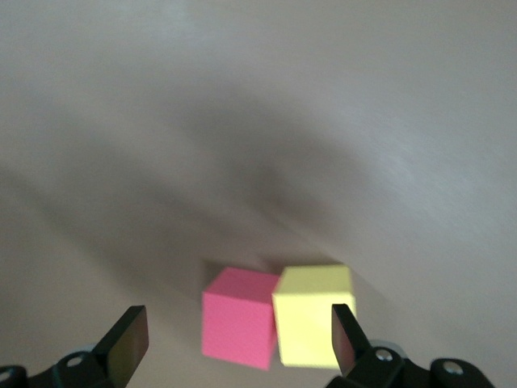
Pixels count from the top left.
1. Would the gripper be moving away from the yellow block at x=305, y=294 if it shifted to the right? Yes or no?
no
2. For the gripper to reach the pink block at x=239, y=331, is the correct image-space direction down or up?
down
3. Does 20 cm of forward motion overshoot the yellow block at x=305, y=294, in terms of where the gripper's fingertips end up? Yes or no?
yes
